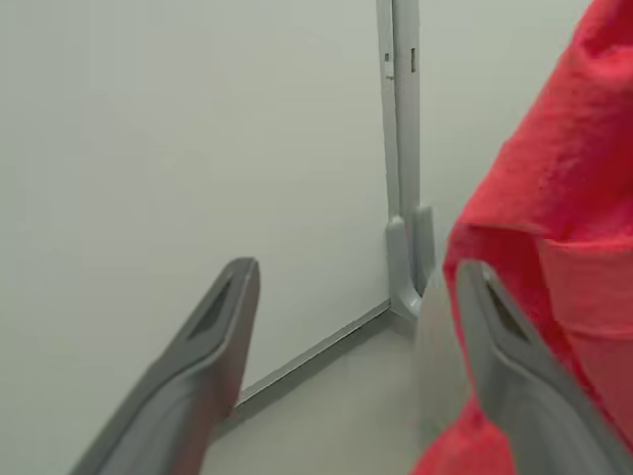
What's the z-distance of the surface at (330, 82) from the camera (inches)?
~26.3 in.
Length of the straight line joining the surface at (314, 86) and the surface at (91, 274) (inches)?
~14.1 in.
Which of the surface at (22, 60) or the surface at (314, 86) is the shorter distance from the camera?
The surface at (22, 60).
